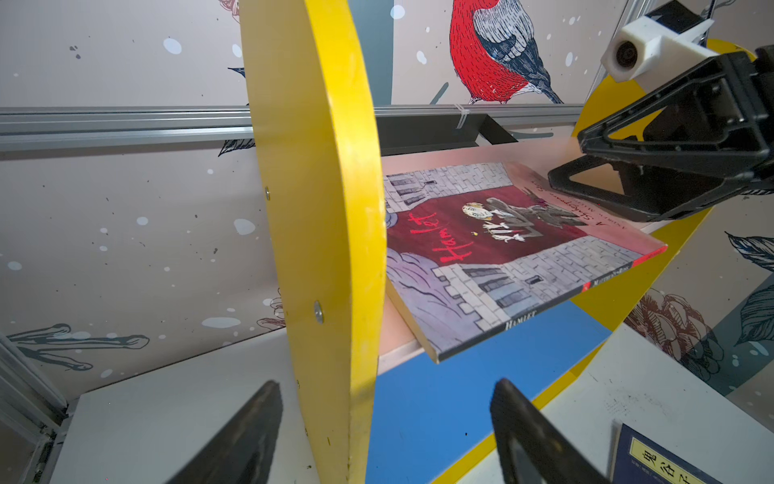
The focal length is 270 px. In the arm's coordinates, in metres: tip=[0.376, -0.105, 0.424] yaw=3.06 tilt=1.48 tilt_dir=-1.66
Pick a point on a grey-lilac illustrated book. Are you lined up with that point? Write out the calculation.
Grey-lilac illustrated book: at (502, 251)
Spot straight below the gripper: (383, 393)
Offset right in the picture ≈ 0.070 m
Offset up in the picture ≈ 0.077 m
Picture right, in the arm's axes = (cos(yaw), sin(yaw)) = (cos(3.06), sin(3.06)) = (-0.997, 0.082)
Picture up, in the arm's axes = (-sin(yaw), cos(yaw)) = (-0.082, -0.997)
Move = offset right × picture right + offset up × picture up = 0.070 × (-0.997, 0.082) + 0.077 × (-0.082, -0.997) = (-0.076, -0.071) m
Goal = tip + move = (0.376, -0.105) + (-0.076, -0.071) = (0.300, -0.176) m
Distance to move = √((-0.076)² + (-0.071)²) = 0.104 m
Lined up (within 0.02 m)? 0.104 ≥ 0.02, so no
